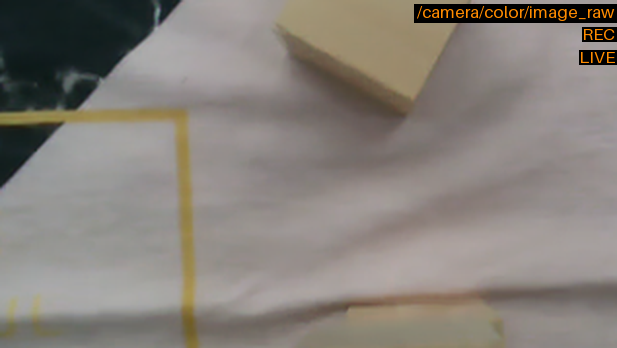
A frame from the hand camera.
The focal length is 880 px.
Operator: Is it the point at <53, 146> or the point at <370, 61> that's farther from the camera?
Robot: The point at <53, 146>
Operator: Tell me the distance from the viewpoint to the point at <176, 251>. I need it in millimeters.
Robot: 389 mm
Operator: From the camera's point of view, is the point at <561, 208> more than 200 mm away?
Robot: Yep
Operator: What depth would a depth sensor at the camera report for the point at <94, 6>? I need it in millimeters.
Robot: 395 mm
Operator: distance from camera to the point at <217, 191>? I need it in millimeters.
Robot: 388 mm
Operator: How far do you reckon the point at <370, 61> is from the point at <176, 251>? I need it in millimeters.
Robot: 126 mm
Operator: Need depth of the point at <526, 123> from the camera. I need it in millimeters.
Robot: 377 mm
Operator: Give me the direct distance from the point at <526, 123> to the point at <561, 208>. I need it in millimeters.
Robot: 41 mm
